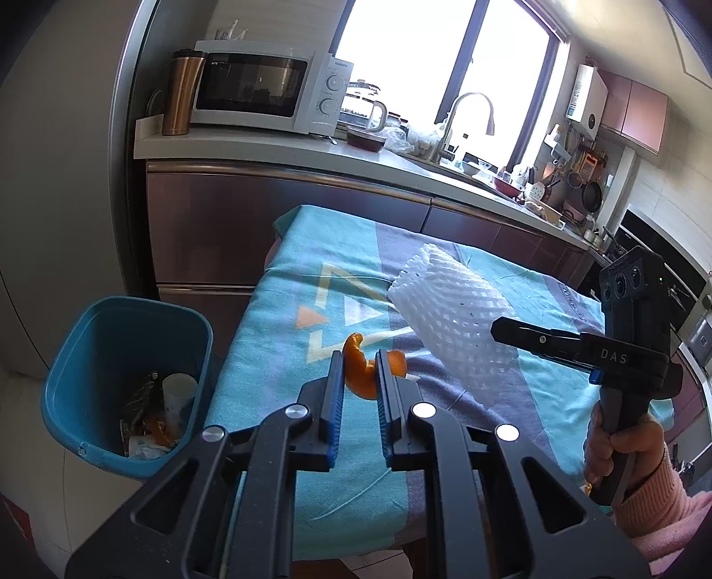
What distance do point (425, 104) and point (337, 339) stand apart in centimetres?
140.7

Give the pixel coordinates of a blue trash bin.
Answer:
(120, 383)

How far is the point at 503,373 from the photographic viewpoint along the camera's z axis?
0.592ft

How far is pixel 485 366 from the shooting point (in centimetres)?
17.8

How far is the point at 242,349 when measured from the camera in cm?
20.0

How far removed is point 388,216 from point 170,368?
601 millimetres

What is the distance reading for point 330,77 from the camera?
1.923ft

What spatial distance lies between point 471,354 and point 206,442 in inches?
6.72

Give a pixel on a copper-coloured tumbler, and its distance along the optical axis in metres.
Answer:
(180, 94), 0.380 metres

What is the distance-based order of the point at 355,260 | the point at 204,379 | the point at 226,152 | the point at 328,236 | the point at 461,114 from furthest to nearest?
the point at 461,114 → the point at 226,152 → the point at 328,236 → the point at 355,260 → the point at 204,379

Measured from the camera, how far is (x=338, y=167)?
0.57m

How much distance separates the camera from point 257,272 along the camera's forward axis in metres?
0.67

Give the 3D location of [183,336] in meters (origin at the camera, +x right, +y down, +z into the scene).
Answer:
(-0.213, 0.059, 0.282)

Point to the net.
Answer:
(450, 325)

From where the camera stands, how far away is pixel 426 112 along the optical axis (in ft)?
3.90

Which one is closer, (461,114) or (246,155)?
(246,155)

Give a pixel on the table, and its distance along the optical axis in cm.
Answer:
(285, 285), 27.7 cm

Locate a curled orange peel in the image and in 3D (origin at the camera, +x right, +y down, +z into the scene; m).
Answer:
[363,373], at (0.002, 0.039, 0.122)

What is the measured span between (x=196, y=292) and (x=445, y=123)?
1.23 meters

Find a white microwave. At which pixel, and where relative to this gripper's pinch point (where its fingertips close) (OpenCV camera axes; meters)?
(263, 91), offset (-0.248, -0.549, 0.419)

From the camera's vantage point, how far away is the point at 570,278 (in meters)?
1.39

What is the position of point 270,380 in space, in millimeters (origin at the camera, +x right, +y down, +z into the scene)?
(-64, 67, 186)
